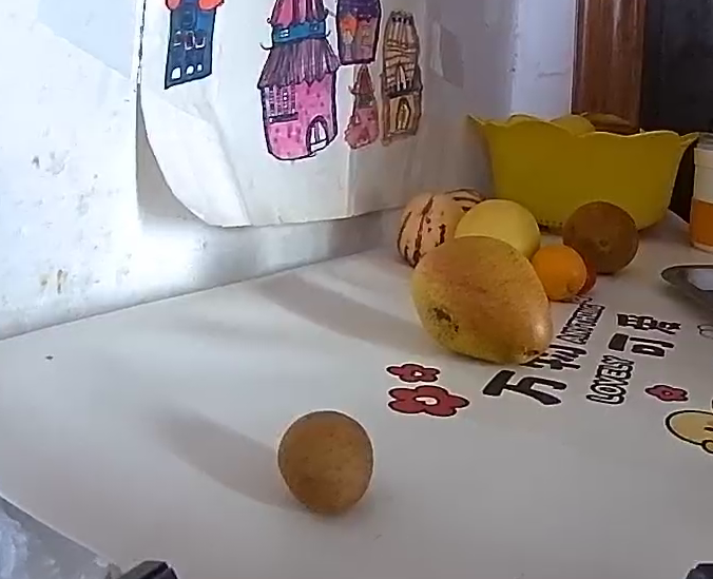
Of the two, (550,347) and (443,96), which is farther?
(443,96)

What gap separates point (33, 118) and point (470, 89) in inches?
20.55

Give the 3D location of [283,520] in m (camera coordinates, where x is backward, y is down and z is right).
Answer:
(-0.202, 0.061, -0.020)

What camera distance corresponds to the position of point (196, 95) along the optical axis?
38.1cm

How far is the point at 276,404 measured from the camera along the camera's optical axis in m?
0.272

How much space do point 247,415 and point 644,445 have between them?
0.139 metres

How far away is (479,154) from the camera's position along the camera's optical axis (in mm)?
776

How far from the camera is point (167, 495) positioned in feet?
0.662

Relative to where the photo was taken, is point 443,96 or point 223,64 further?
point 443,96

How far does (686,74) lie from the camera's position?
95.8 centimetres

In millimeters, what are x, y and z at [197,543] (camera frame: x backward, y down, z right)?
(-185, 62, -40)

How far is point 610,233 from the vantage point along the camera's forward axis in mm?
527

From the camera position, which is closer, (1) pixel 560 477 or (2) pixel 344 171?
(1) pixel 560 477

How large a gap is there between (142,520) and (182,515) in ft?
0.037

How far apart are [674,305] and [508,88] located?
0.447m

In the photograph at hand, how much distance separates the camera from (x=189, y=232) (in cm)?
39.2

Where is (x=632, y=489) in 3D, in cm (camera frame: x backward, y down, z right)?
(-22.8, 6.2, 8.6)

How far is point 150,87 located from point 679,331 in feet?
0.991

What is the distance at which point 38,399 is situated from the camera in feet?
0.741

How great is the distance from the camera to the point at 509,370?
0.333m

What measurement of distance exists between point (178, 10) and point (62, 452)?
9.29 inches

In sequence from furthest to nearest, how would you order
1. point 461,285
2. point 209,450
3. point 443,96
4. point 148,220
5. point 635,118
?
point 635,118 > point 443,96 > point 148,220 > point 461,285 > point 209,450

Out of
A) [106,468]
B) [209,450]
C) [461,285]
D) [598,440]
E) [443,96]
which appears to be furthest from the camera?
[443,96]
